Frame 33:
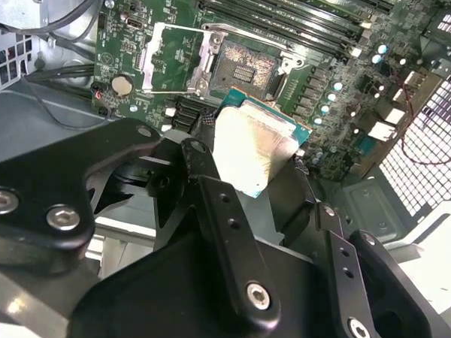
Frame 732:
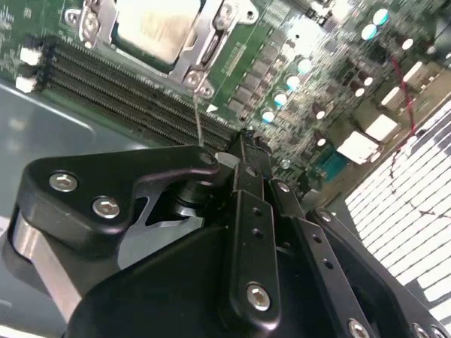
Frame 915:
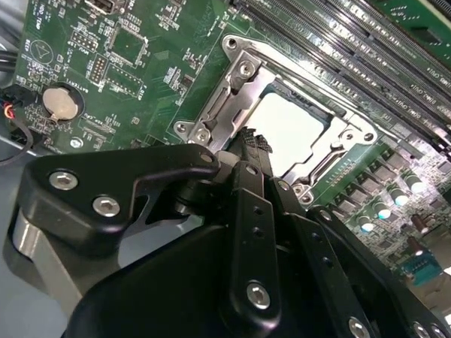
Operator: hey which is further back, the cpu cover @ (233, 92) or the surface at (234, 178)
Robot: cpu cover @ (233, 92)
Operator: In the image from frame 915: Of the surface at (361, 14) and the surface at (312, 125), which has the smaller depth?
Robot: surface at (361, 14)
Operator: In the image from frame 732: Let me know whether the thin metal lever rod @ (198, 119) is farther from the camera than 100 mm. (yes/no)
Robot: yes
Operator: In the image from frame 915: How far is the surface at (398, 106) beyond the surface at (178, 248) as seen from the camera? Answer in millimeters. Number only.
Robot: 84
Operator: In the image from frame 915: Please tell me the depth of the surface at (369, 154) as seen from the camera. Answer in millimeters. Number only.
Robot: 177
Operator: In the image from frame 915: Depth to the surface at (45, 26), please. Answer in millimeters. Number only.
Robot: 152
